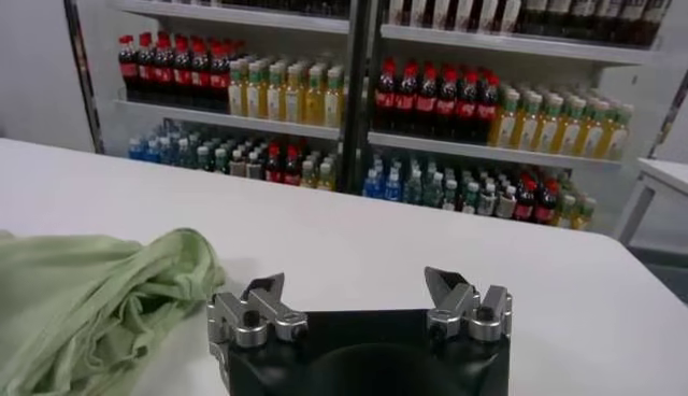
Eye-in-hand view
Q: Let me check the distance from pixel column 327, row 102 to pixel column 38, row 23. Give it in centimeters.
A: Roughly 177.9 centimeters in a straight line.
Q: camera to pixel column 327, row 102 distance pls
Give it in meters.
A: Around 1.276 meters.
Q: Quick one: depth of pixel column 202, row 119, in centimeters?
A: About 132.9 centimeters.
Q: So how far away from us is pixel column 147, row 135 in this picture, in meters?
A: About 1.483 meters from the camera.
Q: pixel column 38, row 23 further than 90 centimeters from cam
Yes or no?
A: Yes
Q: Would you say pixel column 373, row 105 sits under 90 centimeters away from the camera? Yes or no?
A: No
